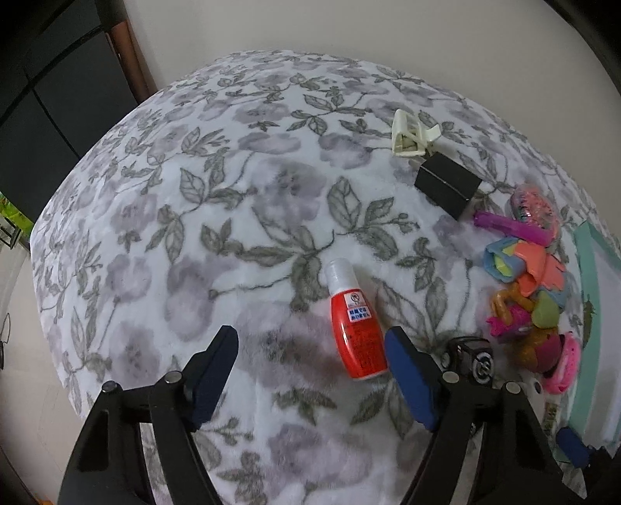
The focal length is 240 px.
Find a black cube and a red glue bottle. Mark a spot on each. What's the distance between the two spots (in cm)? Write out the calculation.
Black cube: pixel (443, 179), depth ~ 16.2 cm
Red glue bottle: pixel (359, 337), depth ~ 12.6 cm
Offset across the image ~ 13.6 cm
Depth offset = 16.2 - 12.6 = 3.6 cm
Distance = sqrt(offset across the image**2 + depth offset**2) = sqrt(13.6**2 + 3.6**2) = 14.1 cm
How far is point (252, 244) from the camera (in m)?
0.174
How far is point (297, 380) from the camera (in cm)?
13.5
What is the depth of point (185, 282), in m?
0.164
